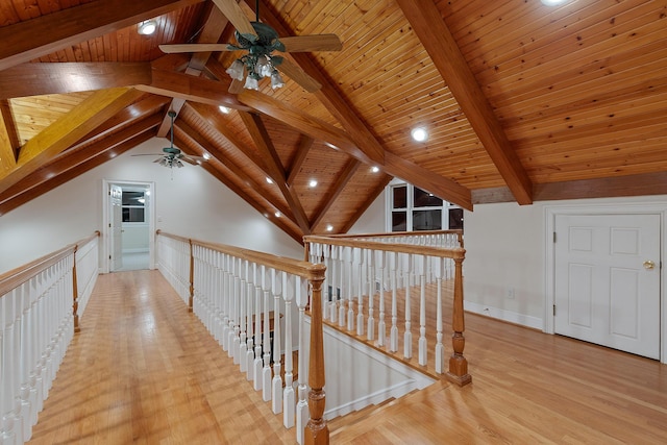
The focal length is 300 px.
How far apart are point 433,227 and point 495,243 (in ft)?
10.7

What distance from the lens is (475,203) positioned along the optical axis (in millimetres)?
4160

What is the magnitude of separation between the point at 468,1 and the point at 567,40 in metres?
0.74

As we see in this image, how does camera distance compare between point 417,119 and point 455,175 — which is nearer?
point 417,119

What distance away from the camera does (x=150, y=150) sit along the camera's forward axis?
7641 mm

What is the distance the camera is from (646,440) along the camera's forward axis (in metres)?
1.71

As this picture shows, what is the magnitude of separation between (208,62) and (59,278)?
354 centimetres

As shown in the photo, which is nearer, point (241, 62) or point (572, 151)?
point (241, 62)

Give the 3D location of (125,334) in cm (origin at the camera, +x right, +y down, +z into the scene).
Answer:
(-219, 117, 320)

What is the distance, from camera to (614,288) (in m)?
2.93

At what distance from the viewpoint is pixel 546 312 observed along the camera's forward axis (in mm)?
3377

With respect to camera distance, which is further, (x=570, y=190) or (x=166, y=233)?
(x=166, y=233)

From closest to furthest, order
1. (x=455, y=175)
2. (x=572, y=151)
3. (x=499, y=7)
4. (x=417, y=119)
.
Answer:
(x=499, y=7) → (x=572, y=151) → (x=417, y=119) → (x=455, y=175)

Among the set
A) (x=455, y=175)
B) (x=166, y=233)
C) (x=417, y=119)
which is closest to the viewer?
(x=417, y=119)

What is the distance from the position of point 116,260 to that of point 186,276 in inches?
176

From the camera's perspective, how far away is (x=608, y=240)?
2.98m

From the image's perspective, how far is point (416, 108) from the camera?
3.30m

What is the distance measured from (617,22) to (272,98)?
11.6ft

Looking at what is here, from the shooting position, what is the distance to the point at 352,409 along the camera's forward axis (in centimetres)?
297

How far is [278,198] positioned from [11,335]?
6.57 m

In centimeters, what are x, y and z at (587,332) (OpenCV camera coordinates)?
(257, 112, 308)

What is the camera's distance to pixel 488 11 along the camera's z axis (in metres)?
2.21

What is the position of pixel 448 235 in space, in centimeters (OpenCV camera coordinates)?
(213, 23, 563)
